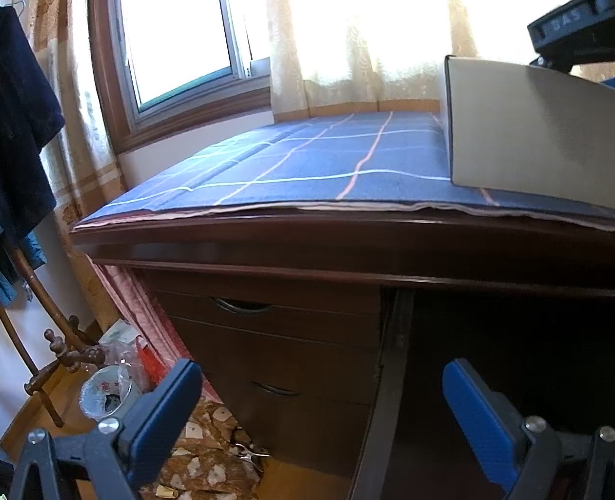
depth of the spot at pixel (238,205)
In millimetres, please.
Approximately 198 millimetres.
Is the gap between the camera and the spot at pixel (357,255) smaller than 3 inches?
No.
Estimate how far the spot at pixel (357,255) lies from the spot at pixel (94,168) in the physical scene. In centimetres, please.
Approximately 122 centimetres.
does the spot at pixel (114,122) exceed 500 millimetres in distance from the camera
Yes.
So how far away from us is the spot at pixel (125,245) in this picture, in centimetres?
Approximately 26 centimetres.
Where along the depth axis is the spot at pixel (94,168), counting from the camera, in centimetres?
Approximately 94 centimetres.
